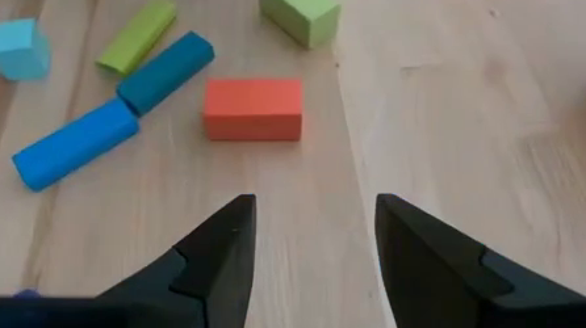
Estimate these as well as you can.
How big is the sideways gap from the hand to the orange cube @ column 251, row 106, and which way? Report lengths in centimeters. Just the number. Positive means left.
2.5

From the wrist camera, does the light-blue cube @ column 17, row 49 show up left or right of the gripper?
left

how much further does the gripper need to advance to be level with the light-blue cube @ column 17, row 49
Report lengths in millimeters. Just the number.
197

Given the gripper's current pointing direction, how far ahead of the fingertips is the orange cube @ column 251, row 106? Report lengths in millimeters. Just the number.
155

